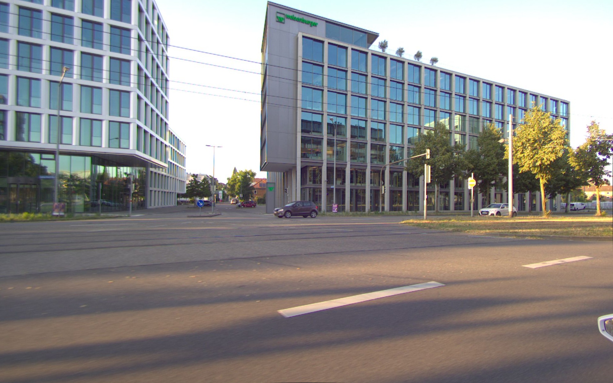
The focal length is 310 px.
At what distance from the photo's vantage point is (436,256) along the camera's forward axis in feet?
24.7

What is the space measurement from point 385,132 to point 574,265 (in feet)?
151

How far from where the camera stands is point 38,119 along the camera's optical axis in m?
32.3

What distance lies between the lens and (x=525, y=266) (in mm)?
6617

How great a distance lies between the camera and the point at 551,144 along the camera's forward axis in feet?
98.6

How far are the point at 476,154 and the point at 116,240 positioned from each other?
4920 cm

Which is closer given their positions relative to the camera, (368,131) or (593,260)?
(593,260)

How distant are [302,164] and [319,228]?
122 feet

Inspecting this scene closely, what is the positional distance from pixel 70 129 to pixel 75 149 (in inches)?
83.0

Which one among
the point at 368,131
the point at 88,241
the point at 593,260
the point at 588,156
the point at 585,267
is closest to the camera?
the point at 585,267

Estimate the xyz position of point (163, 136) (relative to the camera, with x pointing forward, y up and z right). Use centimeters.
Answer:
(5096, 895, -2358)

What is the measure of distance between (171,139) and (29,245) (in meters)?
76.5

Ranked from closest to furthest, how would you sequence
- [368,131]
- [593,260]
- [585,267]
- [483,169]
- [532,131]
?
[585,267] < [593,260] < [532,131] < [483,169] < [368,131]

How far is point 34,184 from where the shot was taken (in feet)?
119

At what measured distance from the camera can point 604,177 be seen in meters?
34.3

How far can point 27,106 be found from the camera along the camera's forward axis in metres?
31.6

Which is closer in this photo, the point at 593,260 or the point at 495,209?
the point at 593,260

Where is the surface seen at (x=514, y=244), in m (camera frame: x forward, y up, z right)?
(9.70, -1.50, 6.35)

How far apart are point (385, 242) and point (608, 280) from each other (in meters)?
4.95

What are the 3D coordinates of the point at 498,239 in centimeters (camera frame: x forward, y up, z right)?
(1070, -150, 645)

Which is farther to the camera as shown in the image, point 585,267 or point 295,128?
point 295,128

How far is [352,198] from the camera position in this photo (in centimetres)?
5284

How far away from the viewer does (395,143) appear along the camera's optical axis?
171 ft
